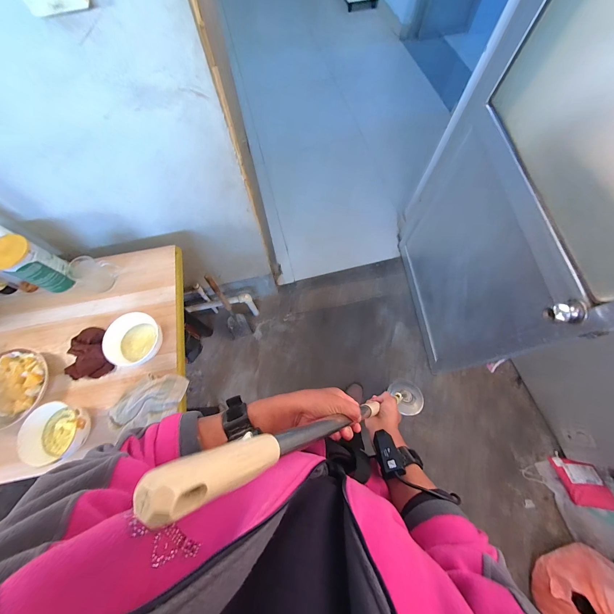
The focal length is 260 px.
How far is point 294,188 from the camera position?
181.6 centimetres

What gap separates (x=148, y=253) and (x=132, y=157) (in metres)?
0.273

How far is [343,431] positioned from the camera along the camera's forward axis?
386mm

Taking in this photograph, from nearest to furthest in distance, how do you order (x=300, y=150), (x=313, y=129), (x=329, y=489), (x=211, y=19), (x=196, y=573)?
(x=196, y=573)
(x=329, y=489)
(x=211, y=19)
(x=300, y=150)
(x=313, y=129)

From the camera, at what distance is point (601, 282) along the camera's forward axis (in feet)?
1.958

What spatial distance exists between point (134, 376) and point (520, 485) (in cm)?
160.0

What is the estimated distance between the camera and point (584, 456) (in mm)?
1172

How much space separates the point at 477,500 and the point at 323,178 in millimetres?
2067

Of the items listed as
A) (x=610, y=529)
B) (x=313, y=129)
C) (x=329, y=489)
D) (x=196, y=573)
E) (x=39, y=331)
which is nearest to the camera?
(x=196, y=573)

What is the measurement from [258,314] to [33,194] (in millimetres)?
957

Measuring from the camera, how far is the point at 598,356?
3.456 ft

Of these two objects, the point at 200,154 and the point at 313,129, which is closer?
the point at 200,154

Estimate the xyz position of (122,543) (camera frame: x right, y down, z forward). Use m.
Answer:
(-0.124, 0.158, 0.175)

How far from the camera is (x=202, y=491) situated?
149 mm

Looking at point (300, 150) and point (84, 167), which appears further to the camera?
point (300, 150)

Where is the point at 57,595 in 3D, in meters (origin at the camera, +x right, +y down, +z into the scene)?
(-0.137, 0.159, 0.143)

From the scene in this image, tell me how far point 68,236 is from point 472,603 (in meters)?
1.159

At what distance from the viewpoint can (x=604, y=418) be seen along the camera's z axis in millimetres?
1087

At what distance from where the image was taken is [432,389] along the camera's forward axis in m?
1.300

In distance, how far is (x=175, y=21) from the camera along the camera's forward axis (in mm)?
467

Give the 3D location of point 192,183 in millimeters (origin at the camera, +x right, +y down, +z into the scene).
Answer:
(-337, -363, 766)

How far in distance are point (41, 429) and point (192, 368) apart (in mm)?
735

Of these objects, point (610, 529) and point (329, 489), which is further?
point (610, 529)
